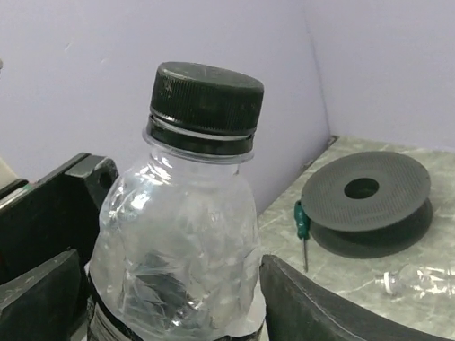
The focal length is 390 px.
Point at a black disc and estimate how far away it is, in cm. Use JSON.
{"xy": [364, 199], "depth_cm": 62.5}
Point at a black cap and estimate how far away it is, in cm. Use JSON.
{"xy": [205, 102], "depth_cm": 9.7}
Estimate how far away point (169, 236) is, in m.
0.105
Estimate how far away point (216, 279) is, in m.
0.110
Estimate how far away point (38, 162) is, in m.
0.553
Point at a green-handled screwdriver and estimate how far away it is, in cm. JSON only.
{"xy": [301, 219], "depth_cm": 71.5}
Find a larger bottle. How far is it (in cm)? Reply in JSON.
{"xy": [177, 305], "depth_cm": 10.8}
